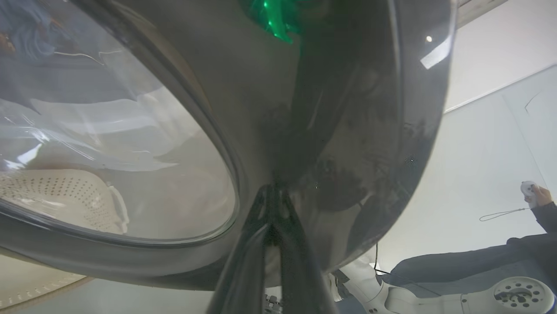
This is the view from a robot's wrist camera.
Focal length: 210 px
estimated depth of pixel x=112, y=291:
440 mm
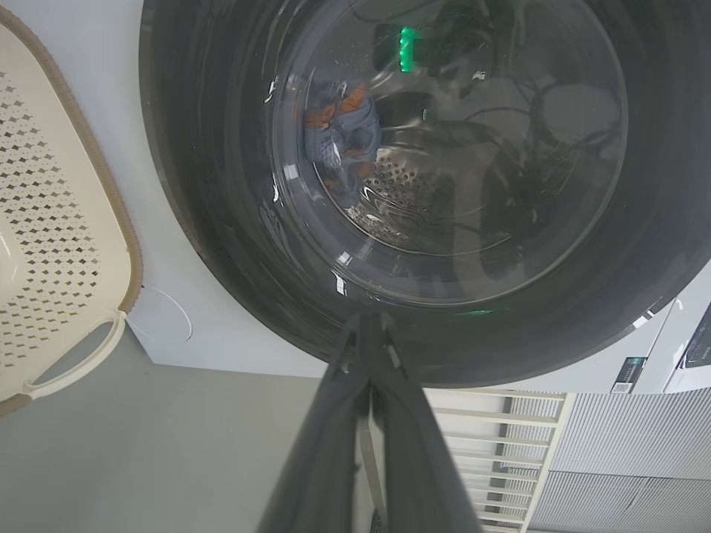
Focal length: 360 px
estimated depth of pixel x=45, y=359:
323 mm
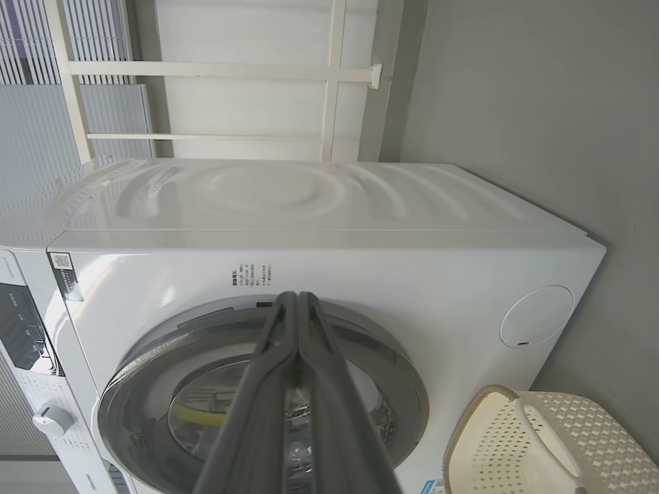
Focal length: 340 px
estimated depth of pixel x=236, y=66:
950 mm
